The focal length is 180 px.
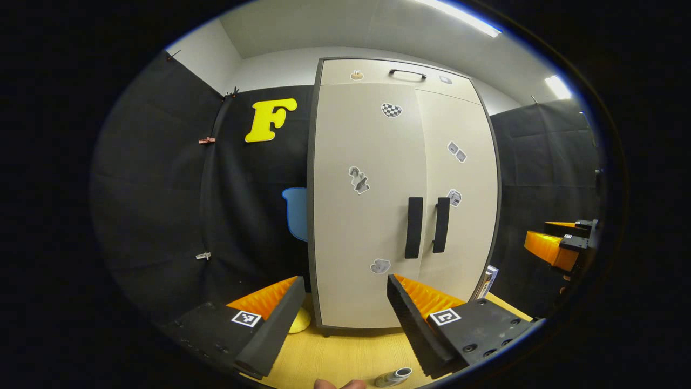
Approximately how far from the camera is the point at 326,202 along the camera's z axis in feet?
1.15

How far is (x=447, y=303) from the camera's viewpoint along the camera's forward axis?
78 millimetres

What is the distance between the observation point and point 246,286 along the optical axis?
758 mm

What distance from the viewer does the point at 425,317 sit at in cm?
6.8

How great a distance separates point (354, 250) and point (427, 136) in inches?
13.13

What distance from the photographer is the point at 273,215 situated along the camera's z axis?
2.522 feet

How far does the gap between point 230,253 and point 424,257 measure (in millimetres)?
903

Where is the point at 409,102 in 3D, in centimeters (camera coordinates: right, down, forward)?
(15.9, -26.2, 33.8)

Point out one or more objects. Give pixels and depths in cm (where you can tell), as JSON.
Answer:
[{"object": "table", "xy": [351, 356]}, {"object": "small silvery bottle", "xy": [394, 376]}, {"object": "beige cabinet", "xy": [367, 216], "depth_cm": 34.7}]

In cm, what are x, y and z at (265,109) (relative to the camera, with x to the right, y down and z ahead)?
(-42.3, -53.9, 75.5)

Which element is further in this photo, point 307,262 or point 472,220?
point 307,262

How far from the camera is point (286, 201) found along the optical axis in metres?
0.77

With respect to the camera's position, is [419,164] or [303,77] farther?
[303,77]

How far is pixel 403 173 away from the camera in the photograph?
0.34 metres

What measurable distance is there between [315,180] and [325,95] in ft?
0.78

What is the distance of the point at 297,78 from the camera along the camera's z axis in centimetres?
77.5

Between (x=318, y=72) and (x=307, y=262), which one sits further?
(x=307, y=262)

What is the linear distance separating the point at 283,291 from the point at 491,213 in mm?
505
